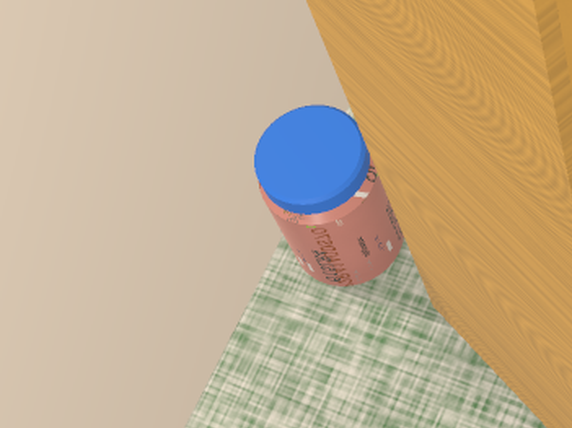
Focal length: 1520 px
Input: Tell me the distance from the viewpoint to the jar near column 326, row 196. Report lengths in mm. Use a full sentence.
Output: The depth of the jar near column 326, row 196 is 772 millimetres.
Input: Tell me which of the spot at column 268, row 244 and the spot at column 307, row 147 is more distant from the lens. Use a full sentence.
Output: Of the spot at column 268, row 244 and the spot at column 307, row 147, the one sitting further away is the spot at column 268, row 244.
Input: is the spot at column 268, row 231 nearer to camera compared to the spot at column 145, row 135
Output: nope
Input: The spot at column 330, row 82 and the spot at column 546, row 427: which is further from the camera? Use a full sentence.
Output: Given the spot at column 330, row 82 and the spot at column 546, row 427, the farther one from the lens is the spot at column 330, row 82.
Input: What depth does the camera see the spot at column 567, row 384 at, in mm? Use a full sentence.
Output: The camera sees the spot at column 567, row 384 at a depth of 671 millimetres.
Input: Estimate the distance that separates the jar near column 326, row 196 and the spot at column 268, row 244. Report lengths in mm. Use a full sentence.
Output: From the jar near column 326, row 196 to the spot at column 268, row 244 it is 759 millimetres.
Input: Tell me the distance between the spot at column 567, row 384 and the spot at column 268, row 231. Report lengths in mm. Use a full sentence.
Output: Taking depth into account, the spot at column 567, row 384 and the spot at column 268, row 231 are 862 millimetres apart.
